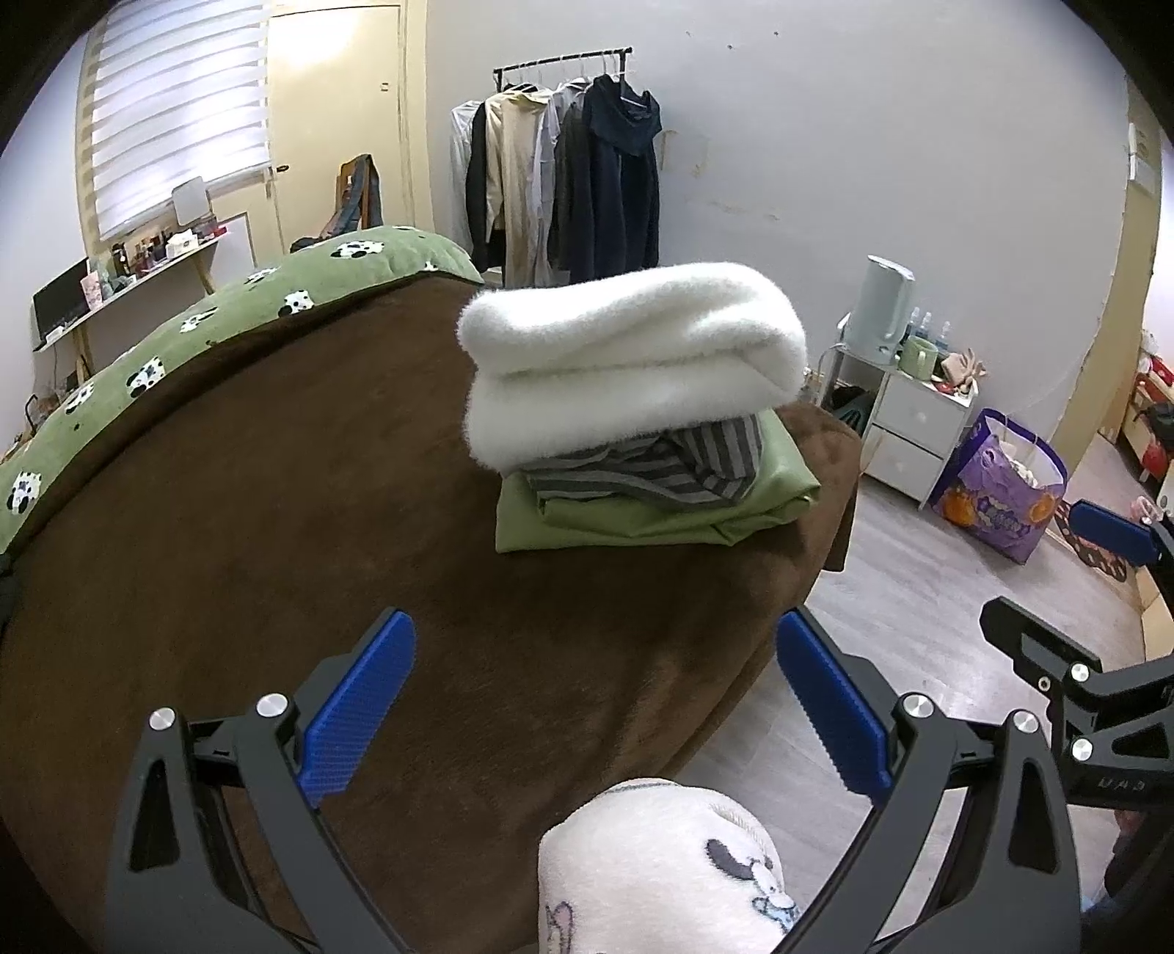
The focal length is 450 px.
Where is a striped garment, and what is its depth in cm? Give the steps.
Pixel: (706, 465)
Edges: (538, 497), (760, 456)
Size in the image = sqrt((760 - 538)^2 + (497 - 456)^2) = 226 px
Real size: about 18.3 cm
Distance = focal length * real size / size in the image = 450 * 18.3 / 226 = 36.4 cm
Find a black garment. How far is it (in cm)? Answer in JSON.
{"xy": [486, 253], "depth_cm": 143.5}
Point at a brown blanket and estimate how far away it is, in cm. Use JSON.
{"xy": [312, 494], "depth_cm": 44.4}
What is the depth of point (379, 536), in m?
0.399
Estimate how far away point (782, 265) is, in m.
1.238
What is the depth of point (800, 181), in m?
1.029
